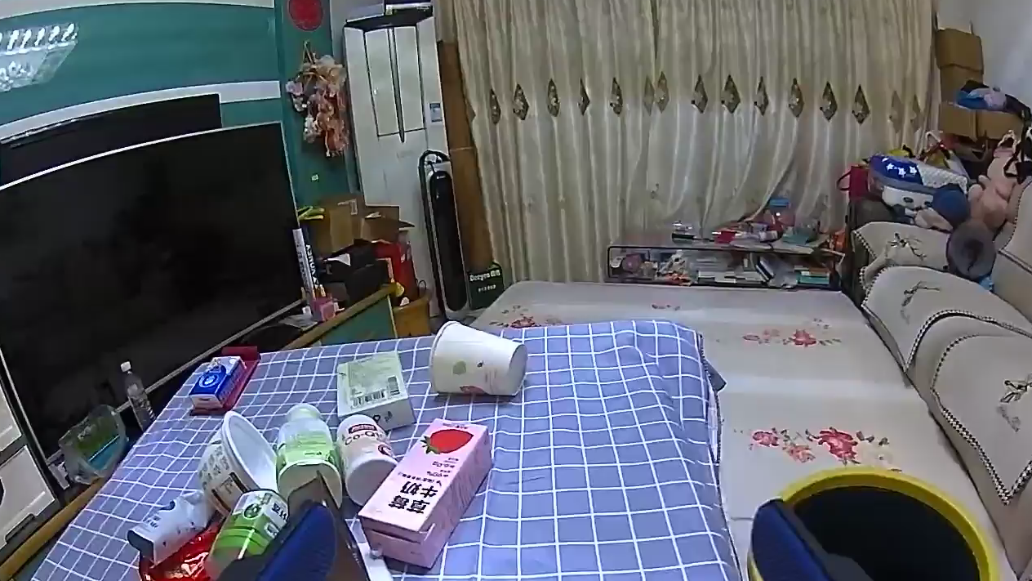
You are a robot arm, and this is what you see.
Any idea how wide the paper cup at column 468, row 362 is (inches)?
2.5 in
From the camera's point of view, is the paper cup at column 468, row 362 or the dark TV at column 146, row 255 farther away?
The dark TV
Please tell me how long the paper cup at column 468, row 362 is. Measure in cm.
9.5 cm
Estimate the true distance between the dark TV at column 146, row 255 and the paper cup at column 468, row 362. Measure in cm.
157.7 cm
